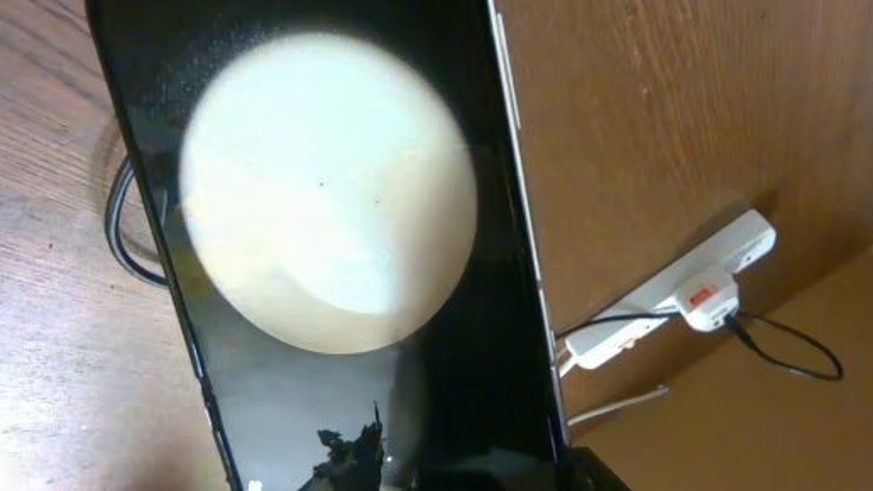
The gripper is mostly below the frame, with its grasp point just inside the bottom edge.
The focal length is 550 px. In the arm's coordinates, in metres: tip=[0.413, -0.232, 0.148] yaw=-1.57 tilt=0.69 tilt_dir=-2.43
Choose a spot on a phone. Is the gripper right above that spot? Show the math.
Phone: pixel (450, 368)
Where the gripper would land: (432, 391)
Offset right in the image ≈ 0.005 m
Offset up in the image ≈ 0.003 m
Image right, in the arm's axes = (cos(yaw), sin(yaw)) = (cos(-1.57), sin(-1.57)) = (0.001, -1.000)
Image up, in the arm's axes = (-sin(yaw), cos(yaw)) = (1.000, 0.001)
Move = offset right × image right + offset up × image up = 0.005 × (0.001, -1.000) + 0.003 × (1.000, 0.001) = (0.003, -0.005) m
Goal = tip + move = (0.413, -0.232) + (0.003, -0.005) = (0.416, -0.237) m
Length of the move = √(0.003² + (-0.005)²) = 0.006 m
Lined up (within 0.02 m)? 0.006 < 0.02, so yes
